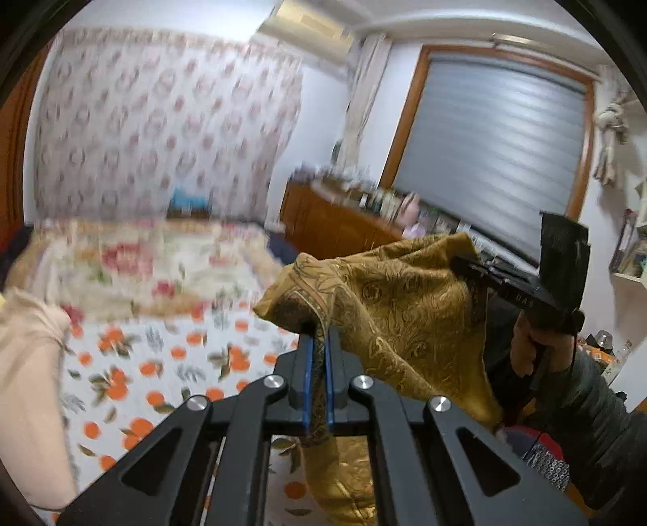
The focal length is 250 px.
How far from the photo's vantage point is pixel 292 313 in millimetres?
123

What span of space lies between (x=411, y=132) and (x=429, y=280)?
2000mm

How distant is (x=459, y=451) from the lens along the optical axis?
0.043 m

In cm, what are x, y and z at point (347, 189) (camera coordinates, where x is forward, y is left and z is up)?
(172.1, -19.0, 57.5)

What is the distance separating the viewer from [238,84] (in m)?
1.489

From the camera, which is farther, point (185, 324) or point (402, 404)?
point (185, 324)

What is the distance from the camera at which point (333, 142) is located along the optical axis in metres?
2.291

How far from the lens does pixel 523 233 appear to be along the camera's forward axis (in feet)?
3.818

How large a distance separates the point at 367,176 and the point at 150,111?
183.6 centimetres

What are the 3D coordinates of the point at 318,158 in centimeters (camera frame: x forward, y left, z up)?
(229.9, 2.3, 109.7)

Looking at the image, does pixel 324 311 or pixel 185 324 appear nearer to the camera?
pixel 324 311

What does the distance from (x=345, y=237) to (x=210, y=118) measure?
141.3 centimetres

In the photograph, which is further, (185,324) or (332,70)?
(332,70)

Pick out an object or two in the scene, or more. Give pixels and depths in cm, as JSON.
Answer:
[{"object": "bed", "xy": [170, 364], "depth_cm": 24.6}, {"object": "gold cloth", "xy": [404, 308], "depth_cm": 20.0}]

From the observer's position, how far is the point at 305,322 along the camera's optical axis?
4.70 inches

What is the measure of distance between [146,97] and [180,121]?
0.371 metres

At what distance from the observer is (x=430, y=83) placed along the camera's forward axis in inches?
58.87

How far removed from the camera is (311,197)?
199.2 centimetres
